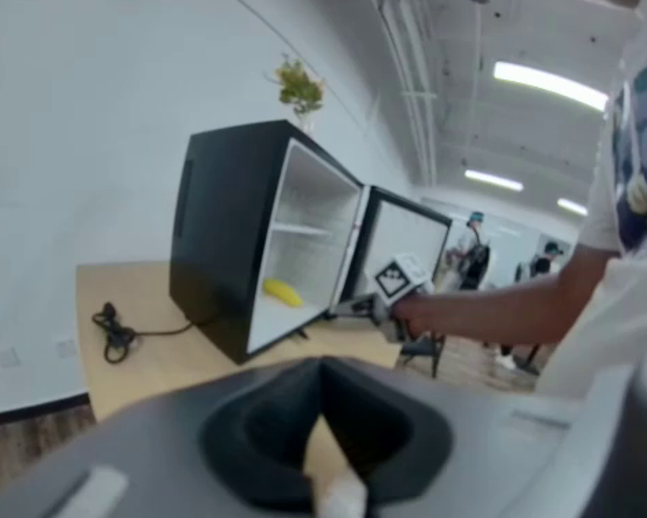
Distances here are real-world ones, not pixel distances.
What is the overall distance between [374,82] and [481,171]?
12.303 ft

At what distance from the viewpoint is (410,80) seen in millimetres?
1703

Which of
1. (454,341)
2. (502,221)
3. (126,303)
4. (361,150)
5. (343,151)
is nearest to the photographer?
(126,303)

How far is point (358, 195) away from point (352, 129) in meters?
1.690

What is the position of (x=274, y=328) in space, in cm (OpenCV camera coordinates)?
(-12.2, 17.5, 49.8)

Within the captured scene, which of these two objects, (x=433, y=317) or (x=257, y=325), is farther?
(x=257, y=325)

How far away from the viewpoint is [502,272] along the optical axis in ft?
12.818

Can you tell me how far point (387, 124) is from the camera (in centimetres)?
269.0

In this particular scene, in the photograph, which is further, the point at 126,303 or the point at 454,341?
the point at 454,341

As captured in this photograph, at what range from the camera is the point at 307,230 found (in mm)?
527

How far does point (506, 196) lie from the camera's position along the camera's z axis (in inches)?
155.29

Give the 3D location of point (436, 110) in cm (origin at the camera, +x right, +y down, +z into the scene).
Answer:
(199.1, -258.8, 288.9)

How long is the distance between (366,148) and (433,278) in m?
2.035

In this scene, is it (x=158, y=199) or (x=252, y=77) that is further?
(x=252, y=77)

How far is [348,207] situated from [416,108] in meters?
2.626

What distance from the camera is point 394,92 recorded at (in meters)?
2.563

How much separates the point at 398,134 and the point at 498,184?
9.941 feet

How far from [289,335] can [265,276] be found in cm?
25.1

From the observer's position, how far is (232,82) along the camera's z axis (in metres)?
0.781

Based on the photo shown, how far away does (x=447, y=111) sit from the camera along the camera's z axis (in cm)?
317.6

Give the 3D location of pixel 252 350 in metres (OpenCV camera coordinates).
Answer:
(-0.146, 0.191, 0.398)

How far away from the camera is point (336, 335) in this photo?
64.2 cm

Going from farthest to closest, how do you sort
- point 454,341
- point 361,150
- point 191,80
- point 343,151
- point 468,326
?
point 454,341 → point 361,150 → point 343,151 → point 191,80 → point 468,326
